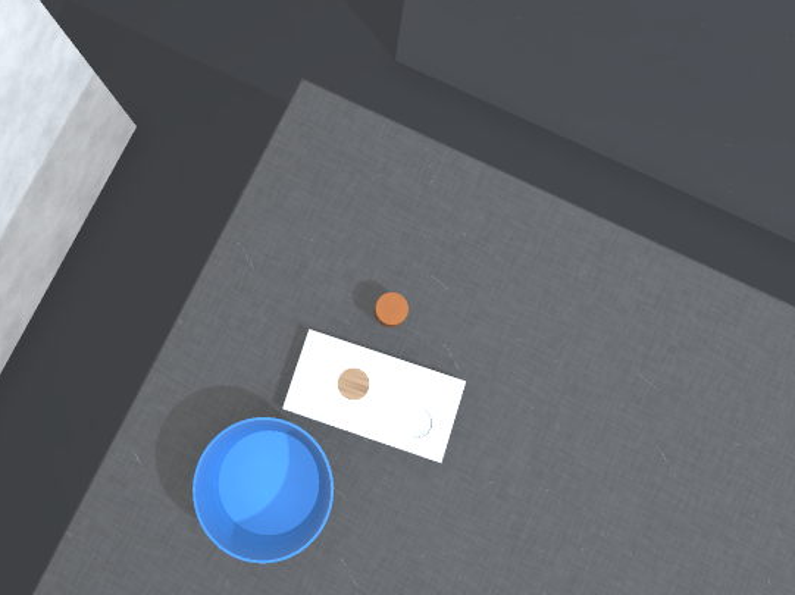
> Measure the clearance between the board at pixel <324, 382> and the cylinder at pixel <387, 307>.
0.9 inches
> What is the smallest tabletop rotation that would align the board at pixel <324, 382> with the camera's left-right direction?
18°
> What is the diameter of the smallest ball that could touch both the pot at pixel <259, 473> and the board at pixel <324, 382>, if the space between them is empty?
0.5 inches
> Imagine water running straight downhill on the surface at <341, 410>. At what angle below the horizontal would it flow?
0°
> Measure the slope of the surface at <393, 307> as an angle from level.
0°
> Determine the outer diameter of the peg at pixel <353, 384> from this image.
1.0 inches
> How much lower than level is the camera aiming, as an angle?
83°
